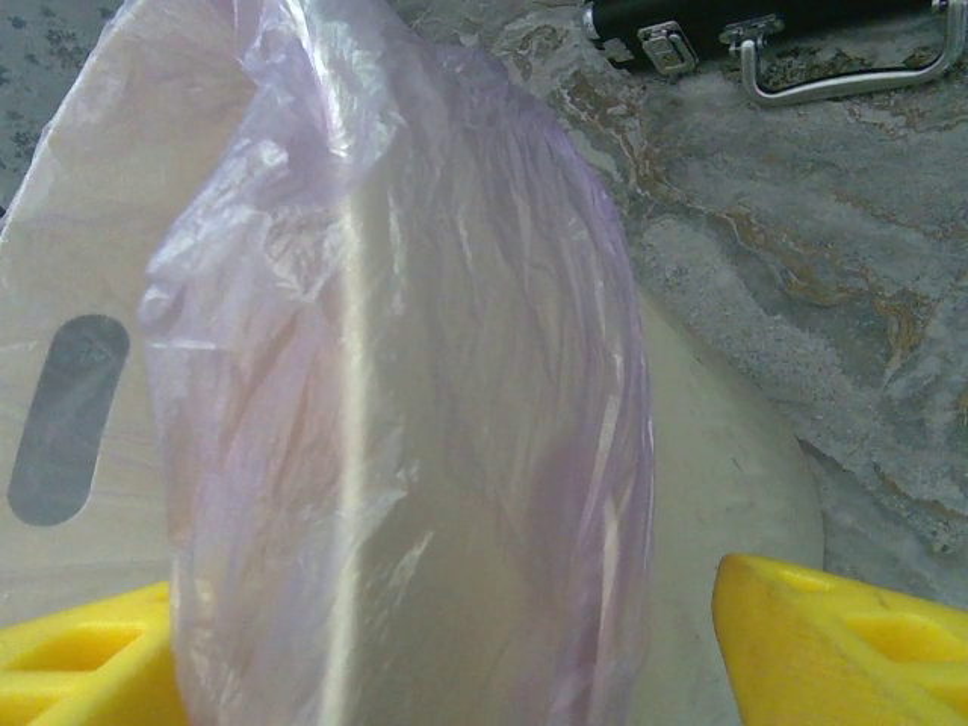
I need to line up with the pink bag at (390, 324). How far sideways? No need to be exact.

left 10 mm

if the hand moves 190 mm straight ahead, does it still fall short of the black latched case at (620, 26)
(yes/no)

yes

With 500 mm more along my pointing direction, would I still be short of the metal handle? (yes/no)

no

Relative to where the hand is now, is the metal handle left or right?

right

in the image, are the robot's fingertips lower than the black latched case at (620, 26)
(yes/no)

yes

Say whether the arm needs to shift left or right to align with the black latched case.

right

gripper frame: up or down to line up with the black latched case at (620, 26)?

up

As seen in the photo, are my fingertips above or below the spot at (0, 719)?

above

